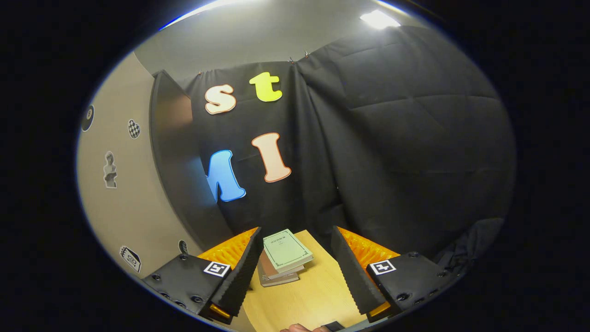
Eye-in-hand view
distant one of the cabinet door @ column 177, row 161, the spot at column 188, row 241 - the cabinet door @ column 177, row 161
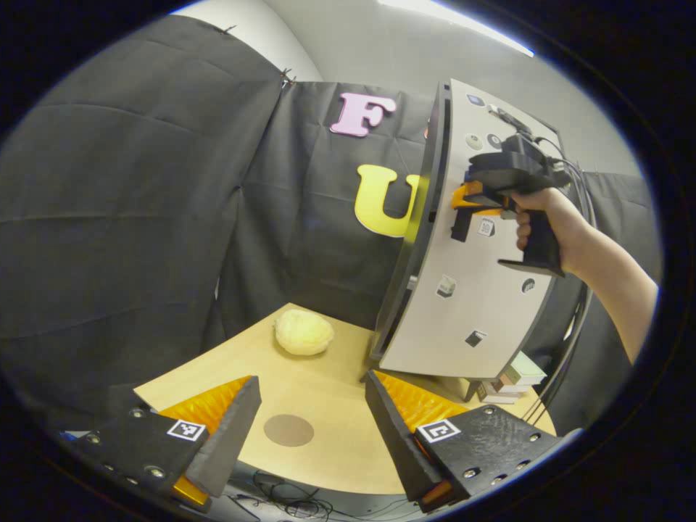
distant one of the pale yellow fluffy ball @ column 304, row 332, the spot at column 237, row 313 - the spot at column 237, row 313
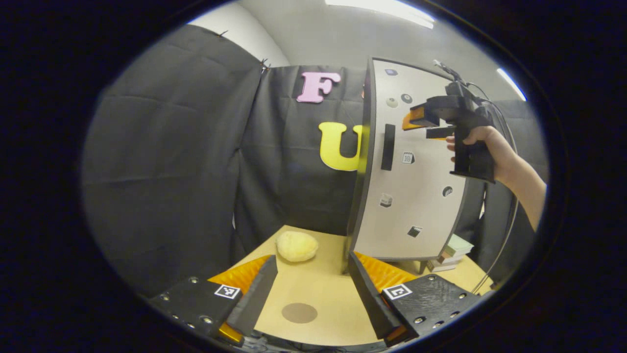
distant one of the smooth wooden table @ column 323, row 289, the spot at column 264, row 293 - the smooth wooden table @ column 323, row 289
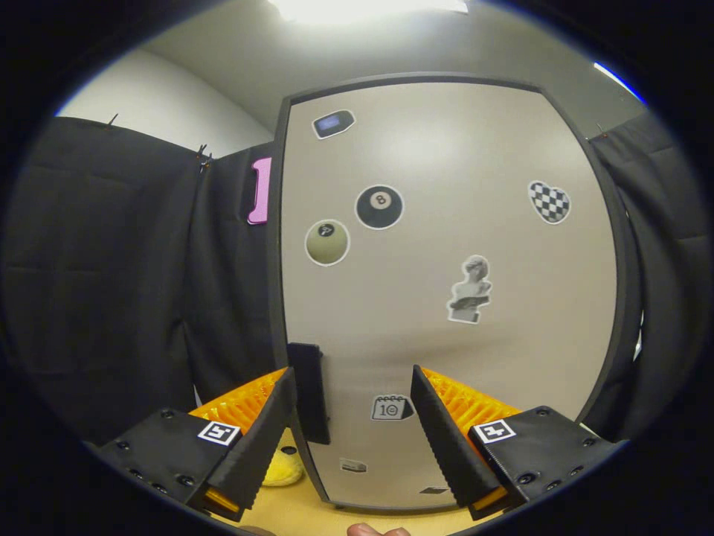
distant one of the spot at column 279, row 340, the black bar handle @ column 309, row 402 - the spot at column 279, row 340
